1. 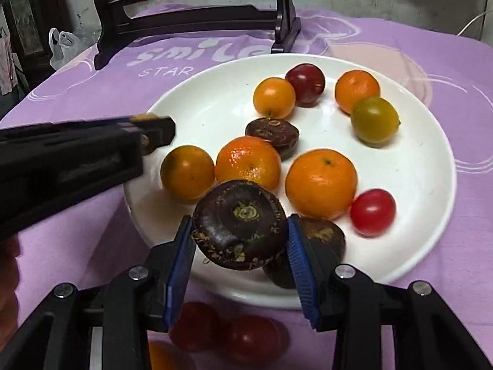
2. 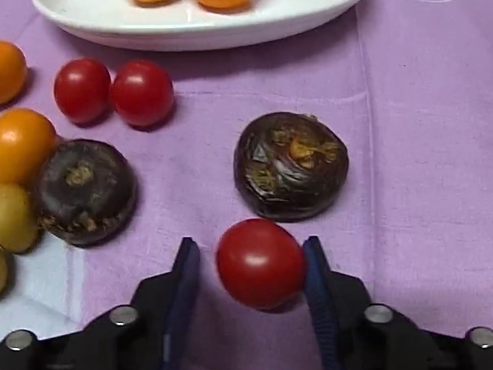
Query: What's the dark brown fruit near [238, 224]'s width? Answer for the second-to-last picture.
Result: The dark brown fruit near [238, 224] measures 4.0 cm across.
